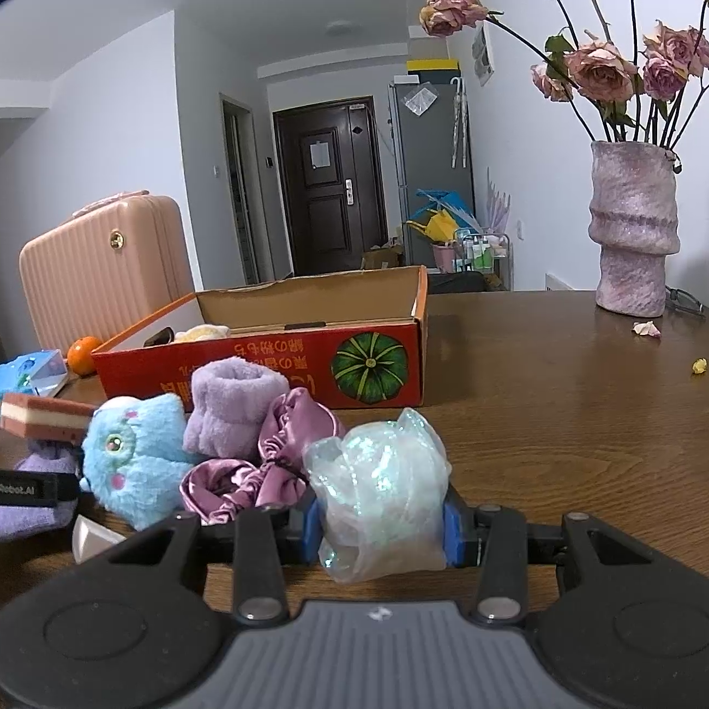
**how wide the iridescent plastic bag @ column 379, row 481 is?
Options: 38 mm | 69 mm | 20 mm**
38 mm

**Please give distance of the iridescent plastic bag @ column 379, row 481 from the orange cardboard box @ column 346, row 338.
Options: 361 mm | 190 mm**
190 mm

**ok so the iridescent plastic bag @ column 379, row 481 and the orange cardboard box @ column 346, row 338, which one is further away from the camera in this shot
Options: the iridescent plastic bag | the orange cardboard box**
the orange cardboard box

